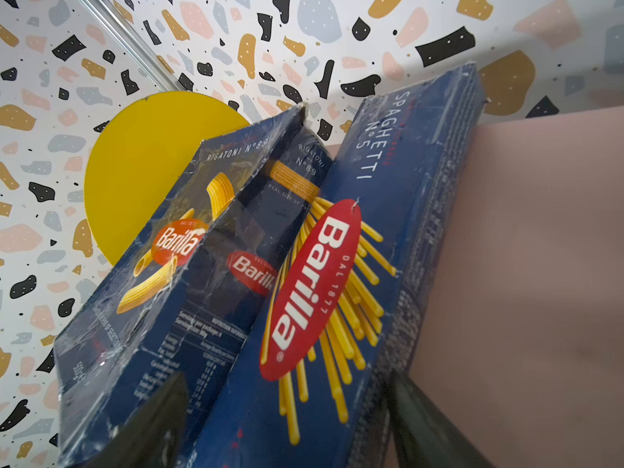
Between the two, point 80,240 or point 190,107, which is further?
point 80,240

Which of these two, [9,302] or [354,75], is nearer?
[354,75]

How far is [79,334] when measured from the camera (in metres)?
0.163

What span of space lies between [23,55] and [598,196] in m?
0.756

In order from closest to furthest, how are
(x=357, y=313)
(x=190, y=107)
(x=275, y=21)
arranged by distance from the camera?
(x=357, y=313), (x=190, y=107), (x=275, y=21)

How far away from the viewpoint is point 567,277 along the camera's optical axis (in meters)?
0.113

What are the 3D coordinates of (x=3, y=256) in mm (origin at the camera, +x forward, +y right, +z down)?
(453, -576, 39)

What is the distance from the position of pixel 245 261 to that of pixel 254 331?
0.033 meters

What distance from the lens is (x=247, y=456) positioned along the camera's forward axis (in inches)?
3.75

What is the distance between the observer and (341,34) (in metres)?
0.330

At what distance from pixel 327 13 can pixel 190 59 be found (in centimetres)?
31.7

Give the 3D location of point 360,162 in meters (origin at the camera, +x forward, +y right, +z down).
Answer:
(0.155, 0.027, -0.038)

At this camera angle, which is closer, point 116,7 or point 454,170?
point 454,170

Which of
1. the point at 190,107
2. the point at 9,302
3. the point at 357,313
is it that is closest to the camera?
the point at 357,313

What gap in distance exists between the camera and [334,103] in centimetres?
41.6

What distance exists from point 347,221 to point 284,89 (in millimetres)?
390

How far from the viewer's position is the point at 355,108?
404mm

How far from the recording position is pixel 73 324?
0.179 meters

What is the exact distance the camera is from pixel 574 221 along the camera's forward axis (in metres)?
0.121

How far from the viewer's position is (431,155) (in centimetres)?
12.7

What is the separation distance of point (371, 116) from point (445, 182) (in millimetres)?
72

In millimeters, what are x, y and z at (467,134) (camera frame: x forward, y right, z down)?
(145, 78, -48)

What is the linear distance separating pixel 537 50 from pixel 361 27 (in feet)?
0.554
